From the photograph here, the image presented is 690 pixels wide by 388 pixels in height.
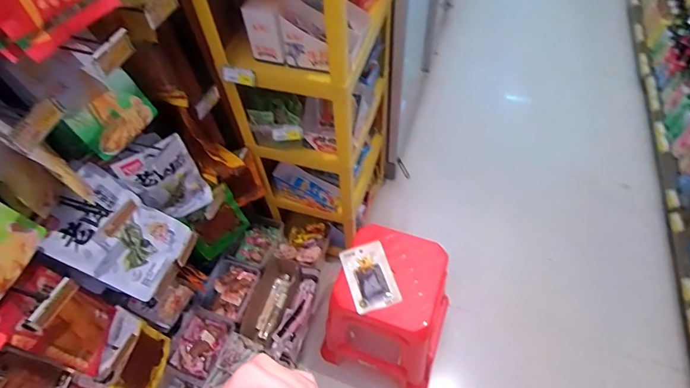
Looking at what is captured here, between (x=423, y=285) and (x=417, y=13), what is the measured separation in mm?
1366

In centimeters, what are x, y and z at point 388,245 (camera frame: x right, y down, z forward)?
(13.1, 15.4, 116.6)

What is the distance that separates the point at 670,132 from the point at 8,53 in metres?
2.372

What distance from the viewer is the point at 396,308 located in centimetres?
107.3

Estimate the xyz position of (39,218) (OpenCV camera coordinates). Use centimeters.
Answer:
(-62.6, 4.9, 79.9)

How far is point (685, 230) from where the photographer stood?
5.081ft

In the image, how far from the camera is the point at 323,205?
1415 mm

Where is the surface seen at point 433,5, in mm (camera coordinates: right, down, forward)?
(418, -896, 1847)

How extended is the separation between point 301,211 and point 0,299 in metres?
0.911

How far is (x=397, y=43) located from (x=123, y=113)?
2.958ft

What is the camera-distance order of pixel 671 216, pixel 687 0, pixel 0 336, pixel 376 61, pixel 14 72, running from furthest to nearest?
1. pixel 687 0
2. pixel 671 216
3. pixel 376 61
4. pixel 14 72
5. pixel 0 336

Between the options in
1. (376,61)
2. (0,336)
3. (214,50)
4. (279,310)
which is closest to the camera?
(0,336)

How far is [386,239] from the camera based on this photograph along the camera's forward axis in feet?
3.863

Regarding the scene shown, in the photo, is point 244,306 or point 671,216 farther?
point 671,216

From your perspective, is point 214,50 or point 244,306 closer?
point 214,50

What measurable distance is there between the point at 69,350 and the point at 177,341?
0.520 meters

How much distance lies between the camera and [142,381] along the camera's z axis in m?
1.070

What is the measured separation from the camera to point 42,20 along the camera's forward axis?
0.588 meters

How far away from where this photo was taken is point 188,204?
3.591 feet

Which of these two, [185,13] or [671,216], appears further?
[671,216]

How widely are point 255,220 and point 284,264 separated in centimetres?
21.3

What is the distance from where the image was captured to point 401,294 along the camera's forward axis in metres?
1.085

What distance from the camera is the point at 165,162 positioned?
868 millimetres
